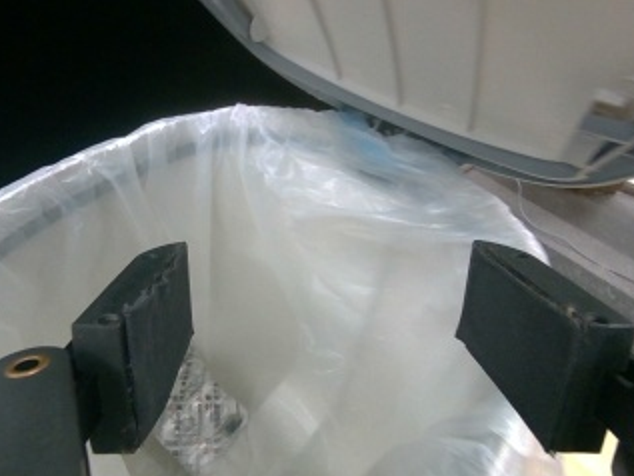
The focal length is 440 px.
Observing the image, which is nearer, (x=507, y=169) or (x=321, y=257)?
(x=507, y=169)

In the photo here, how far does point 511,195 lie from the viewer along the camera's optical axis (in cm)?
158.1

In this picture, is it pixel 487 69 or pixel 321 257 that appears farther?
pixel 321 257

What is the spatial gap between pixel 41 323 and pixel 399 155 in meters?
0.174

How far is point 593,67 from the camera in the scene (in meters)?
0.116

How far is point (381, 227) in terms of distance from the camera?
0.694 ft

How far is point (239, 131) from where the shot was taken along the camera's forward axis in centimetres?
22.1

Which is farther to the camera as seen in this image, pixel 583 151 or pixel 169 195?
pixel 169 195

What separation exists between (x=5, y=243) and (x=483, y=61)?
0.180m

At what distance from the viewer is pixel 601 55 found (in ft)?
0.365

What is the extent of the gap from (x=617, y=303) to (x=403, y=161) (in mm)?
1345

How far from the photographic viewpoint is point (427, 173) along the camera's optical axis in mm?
195

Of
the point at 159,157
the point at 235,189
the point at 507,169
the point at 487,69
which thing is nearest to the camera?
the point at 487,69

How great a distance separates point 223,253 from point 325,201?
0.075 meters

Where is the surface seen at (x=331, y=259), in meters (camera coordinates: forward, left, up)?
(0.237, -0.007, -0.011)

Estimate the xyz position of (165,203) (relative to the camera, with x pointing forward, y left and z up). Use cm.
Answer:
(21.6, 7.7, 1.8)

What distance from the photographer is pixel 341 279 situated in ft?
0.793

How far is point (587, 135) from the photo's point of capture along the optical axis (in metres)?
0.135

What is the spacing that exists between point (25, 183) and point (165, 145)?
6.3 cm

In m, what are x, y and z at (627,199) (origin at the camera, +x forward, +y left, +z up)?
(1.647, -1.120, 0.141)

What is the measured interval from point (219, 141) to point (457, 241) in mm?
124

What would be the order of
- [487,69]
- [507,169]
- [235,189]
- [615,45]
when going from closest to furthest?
[615,45] < [487,69] < [507,169] < [235,189]

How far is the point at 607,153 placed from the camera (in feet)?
0.440
